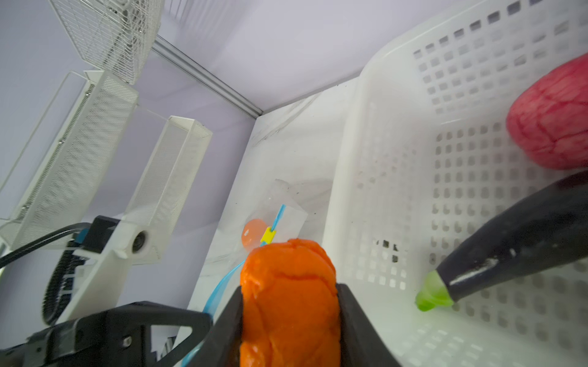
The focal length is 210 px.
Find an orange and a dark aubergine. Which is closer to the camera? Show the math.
Orange: at (291, 334), depth ≈ 7.1 cm
Dark aubergine: at (533, 239), depth ≈ 13.5 cm
Comparison: 7.1 < 13.5
Answer: orange
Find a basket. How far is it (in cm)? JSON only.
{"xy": [433, 168], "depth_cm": 23.0}
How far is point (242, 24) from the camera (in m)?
0.42
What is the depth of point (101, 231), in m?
0.19
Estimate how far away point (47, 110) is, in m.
0.44
